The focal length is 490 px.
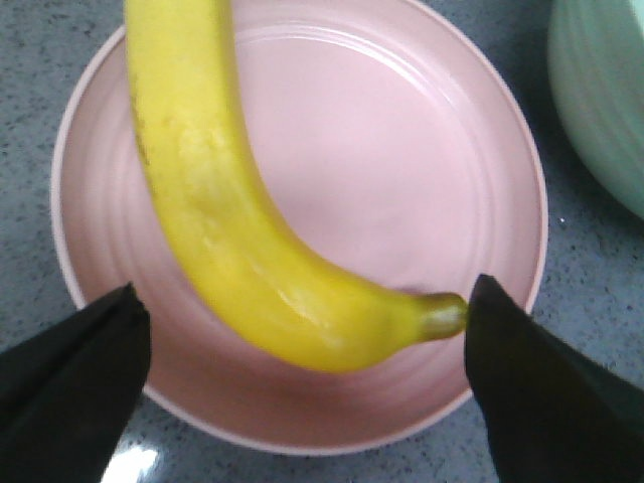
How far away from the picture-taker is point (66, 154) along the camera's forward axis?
0.175 m

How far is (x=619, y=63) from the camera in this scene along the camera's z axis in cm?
17.1

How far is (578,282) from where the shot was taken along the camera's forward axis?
234mm

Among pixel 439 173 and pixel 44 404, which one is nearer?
pixel 44 404

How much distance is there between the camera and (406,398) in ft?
0.631

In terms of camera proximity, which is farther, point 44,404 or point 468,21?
point 468,21

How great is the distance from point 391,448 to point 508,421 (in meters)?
0.117

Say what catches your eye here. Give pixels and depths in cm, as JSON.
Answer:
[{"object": "banana", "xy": [231, 232], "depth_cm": 16.1}, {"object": "plate", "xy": [404, 151], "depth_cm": 22.7}]

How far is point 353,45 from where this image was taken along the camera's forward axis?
229 mm

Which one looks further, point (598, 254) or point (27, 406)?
point (598, 254)

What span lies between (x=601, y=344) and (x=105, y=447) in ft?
0.715

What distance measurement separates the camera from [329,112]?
0.733ft

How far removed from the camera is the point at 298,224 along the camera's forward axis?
20.8 cm

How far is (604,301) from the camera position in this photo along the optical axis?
0.234 m

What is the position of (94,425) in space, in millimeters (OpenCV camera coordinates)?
(-39, 35, 84)

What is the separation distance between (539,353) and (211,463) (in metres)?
0.140

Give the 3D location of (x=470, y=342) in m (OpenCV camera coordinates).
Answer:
(0.033, 0.028, 0.111)
